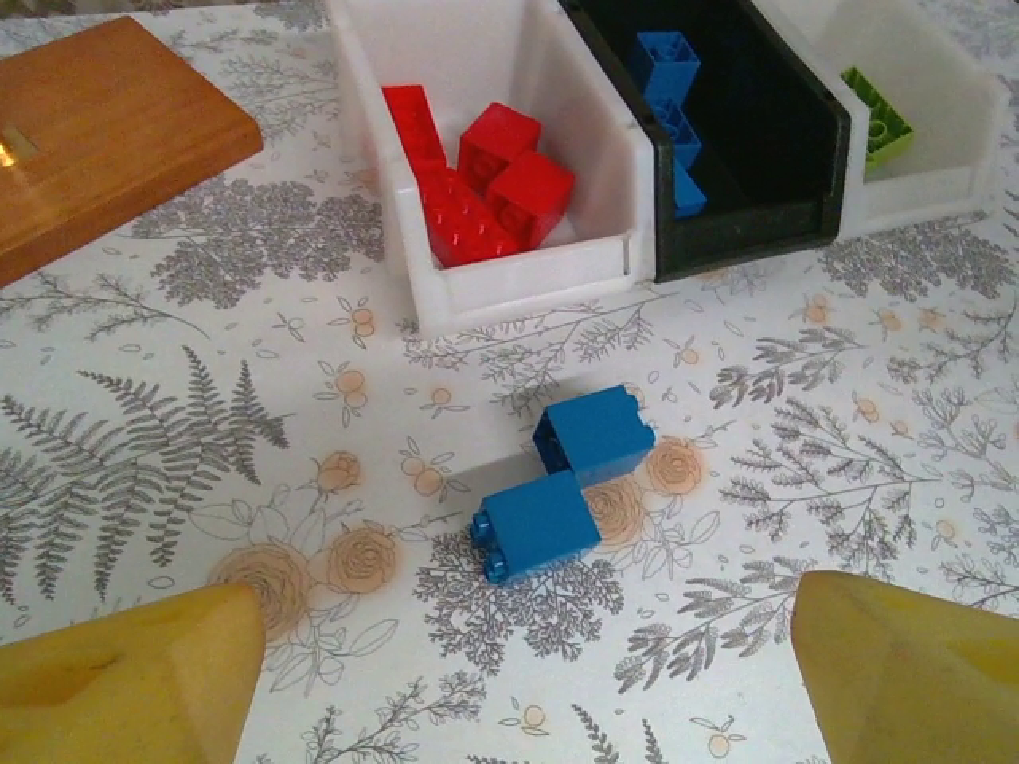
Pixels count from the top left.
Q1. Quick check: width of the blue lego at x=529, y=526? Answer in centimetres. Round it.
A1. 3 cm

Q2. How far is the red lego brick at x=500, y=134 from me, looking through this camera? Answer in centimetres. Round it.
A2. 34 cm

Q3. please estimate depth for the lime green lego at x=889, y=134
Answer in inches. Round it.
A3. 16 in

